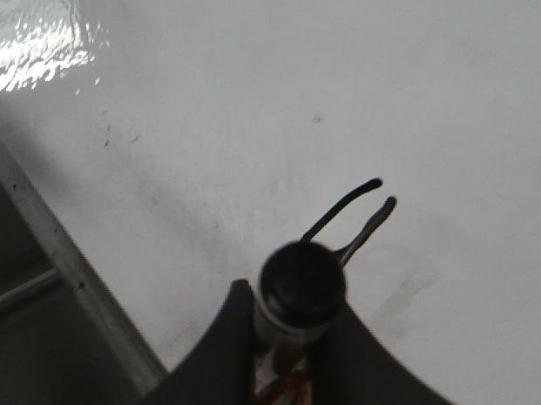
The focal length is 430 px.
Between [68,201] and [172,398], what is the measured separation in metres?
0.21

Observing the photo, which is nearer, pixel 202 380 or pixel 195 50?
pixel 202 380

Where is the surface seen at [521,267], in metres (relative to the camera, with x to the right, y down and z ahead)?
(0.104, 0.027, 0.177)

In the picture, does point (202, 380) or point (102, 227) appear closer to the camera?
point (202, 380)

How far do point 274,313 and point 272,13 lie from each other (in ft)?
0.74

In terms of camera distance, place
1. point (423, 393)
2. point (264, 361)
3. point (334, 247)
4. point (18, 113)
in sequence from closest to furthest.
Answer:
point (423, 393), point (264, 361), point (334, 247), point (18, 113)

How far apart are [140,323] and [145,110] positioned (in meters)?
0.12

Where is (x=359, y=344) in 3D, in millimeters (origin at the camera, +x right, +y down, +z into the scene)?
(16, 26, 79)

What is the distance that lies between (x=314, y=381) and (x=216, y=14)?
24.2 centimetres

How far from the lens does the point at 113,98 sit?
266 mm

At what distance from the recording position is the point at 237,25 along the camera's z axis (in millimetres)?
262

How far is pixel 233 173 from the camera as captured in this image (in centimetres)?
22.4

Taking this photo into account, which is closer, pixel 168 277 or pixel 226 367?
pixel 226 367

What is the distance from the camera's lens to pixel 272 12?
0.26 meters

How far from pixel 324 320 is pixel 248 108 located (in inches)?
6.87

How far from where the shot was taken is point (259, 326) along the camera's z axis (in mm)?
93

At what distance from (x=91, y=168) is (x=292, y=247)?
0.20 metres

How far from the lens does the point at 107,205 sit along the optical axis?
240 mm

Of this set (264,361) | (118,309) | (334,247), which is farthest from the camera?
(118,309)

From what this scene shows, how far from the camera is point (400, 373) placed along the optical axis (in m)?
0.07

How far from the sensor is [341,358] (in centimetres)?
7.5

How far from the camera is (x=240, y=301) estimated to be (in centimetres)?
9.9

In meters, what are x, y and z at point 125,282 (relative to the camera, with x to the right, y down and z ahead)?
(-0.075, 0.041, 0.223)
